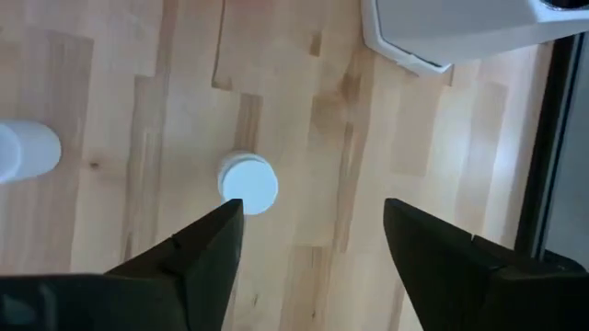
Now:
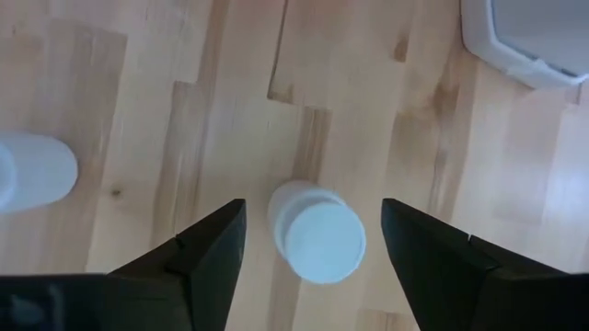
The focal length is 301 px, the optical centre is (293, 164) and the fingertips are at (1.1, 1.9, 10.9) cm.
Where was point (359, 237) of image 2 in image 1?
[273, 184]
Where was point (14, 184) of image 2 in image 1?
[19, 161]
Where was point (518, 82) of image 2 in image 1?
[407, 70]
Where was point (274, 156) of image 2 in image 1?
[219, 132]
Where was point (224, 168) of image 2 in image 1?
[180, 142]
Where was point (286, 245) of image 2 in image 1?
[223, 191]
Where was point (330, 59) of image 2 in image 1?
[260, 55]
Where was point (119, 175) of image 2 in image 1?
[96, 151]
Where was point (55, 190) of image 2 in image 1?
[44, 165]
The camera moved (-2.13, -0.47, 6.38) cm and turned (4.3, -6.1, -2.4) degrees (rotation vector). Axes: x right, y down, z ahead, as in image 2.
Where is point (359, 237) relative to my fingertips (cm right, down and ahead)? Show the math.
Same point in image 1: (273, 184)
Lens distortion: small
Corrected for the turn = (273, 184) rotated by (-4.3, 6.1, 2.4) degrees = (304, 207)
Disparity in x = 304 - 359 = -55 px
Pixels from centre = 304 - 293 = 11 px
Depth = (focal length · move right - pixels from centre · move ahead) / disparity = (301 · (-2.13) - 11 · 6.38) / (-55) = (-641.13 - 70.18) / (-55) = -711.31 / (-55) = 12.9 cm
Right of the camera = (x - centre x) · depth / focal length = (359 - 293) · 12.9 / 301 = 2.8 cm
Down from the camera = (y - centre y) · depth / focal length = (237 - 164) · 12.9 / 301 = 3.1 cm
From the fingertips = (right, down, depth) - fingertips = (2.8, 3.1, 12.9) - (1.1, 1.9, 10.9) = (1.7, 1.2, 2.0) cm
Between the fingers? no
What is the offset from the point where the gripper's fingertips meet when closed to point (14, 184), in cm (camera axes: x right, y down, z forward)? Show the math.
Same point in image 1: (19, 161)
Lens distortion: small
Corrected for the turn = (19, 161) rotated by (-4.3, 6.1, 2.4) degrees = (72, 173)
Disparity in x = 72 - 14 = 58 px
Pixels from centre = 72 - 293 = -221 px
Depth = (focal length · move right - pixels from centre · move ahead) / disparity = (301 · (-2.13) - (-221) · 6.38) / 58 = (-641.13 - (-1409.98)) / 58 = 768.85 / 58 = 13.3 cm
Right of the camera ≈ -12.5 cm
Down from the camera ≈ 0.9 cm
From the fingertips = (right, down, depth) - fingertips = (-12.5, 0.9, 13.3) - (1.1, 1.9, 10.9) = (-13.6, -1.0, 2.4) cm
Between the fingers? no
